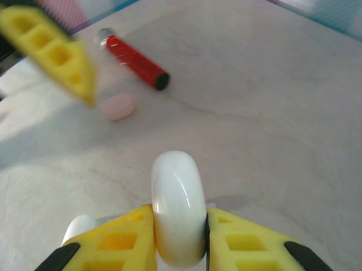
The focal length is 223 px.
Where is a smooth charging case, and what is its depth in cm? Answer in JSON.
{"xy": [176, 208], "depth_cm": 7.7}
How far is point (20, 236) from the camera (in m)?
0.322
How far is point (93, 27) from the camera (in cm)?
60.4
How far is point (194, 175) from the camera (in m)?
0.086
